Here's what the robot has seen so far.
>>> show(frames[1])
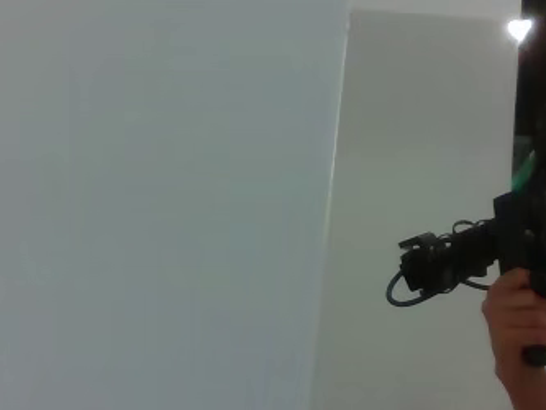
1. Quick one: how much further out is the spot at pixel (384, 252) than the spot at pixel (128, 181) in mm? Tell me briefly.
Something like 1063 millimeters.
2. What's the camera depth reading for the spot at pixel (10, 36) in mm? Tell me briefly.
Maybe 911 millimeters.
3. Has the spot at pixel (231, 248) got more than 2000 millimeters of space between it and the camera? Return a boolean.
false
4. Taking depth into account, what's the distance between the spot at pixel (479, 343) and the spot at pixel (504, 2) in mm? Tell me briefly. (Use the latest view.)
That's roughly 708 millimeters.
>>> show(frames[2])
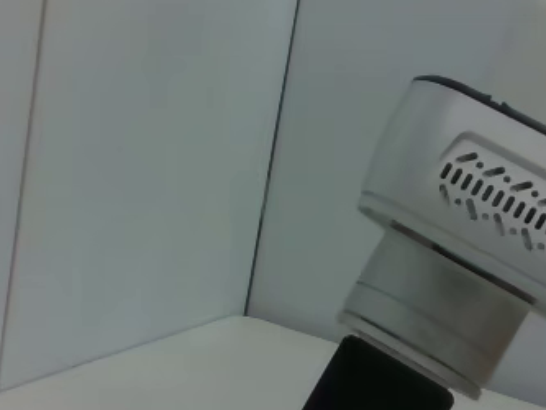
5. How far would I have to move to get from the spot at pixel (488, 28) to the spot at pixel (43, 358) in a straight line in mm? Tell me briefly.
Estimated: 515 millimeters.
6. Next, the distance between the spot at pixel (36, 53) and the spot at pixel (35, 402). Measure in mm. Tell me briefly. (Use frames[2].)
They're about 264 millimeters apart.
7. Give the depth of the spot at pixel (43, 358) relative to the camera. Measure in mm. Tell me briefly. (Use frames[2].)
About 727 millimeters from the camera.
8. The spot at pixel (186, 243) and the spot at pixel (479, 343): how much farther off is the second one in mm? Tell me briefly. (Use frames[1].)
Something like 1042 millimeters.
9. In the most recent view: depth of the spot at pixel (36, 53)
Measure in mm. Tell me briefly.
It's 647 millimeters away.
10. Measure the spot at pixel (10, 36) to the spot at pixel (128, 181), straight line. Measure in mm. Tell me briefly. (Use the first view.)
Best guess: 176 millimeters.
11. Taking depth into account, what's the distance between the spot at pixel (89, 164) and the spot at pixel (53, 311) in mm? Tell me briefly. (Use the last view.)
It comes to 111 millimeters.
